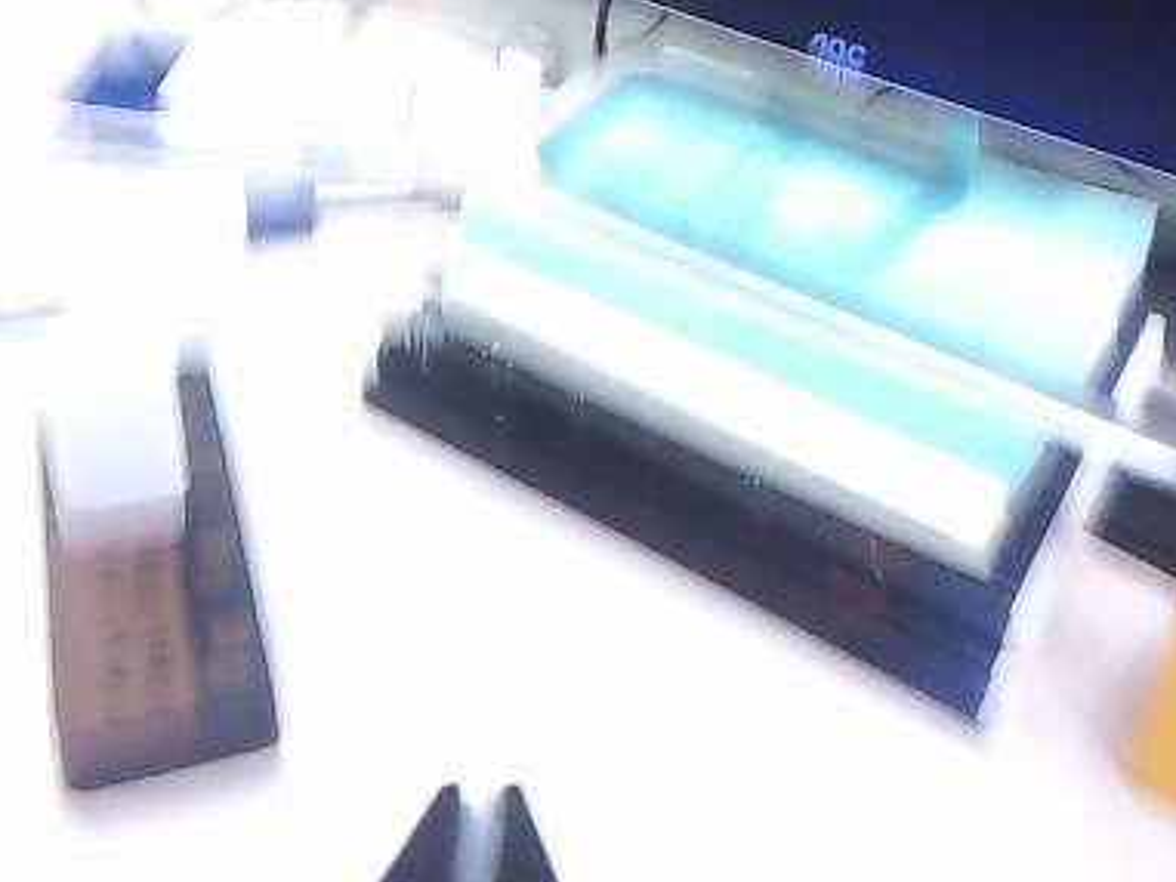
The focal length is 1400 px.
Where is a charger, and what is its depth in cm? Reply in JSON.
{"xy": [118, 433], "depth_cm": 49.2}
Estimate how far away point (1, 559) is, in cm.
55.5
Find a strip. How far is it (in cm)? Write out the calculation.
Pixel: (152, 618)
Edges: (107, 394), (175, 768)
Span in pixels = sqrt((175 - 107)^2 + (768 - 394)^2) = 380 px
Actual span: about 12.6 cm
Depth = focal length * actual span / span in pixels = 1400 * 12.6 / 380 = 46.4 cm
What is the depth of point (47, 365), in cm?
65.4
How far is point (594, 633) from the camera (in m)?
0.545
